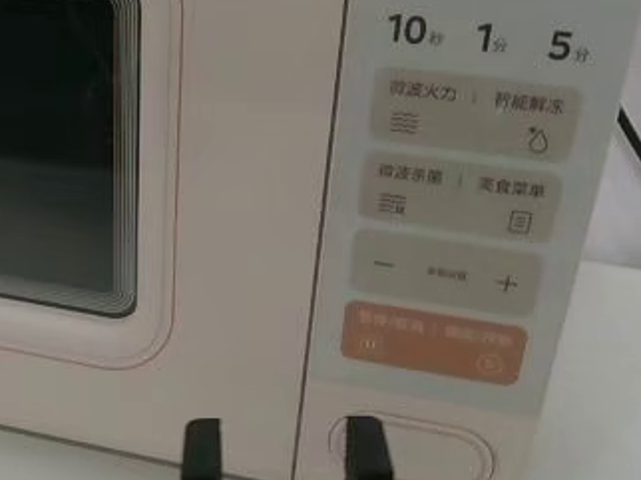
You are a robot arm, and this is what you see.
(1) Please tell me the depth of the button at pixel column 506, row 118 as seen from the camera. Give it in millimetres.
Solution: Estimated at 228 millimetres.
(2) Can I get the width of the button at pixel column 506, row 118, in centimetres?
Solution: Something like 2.1 centimetres.
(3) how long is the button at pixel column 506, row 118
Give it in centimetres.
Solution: Around 5.9 centimetres, longest side.
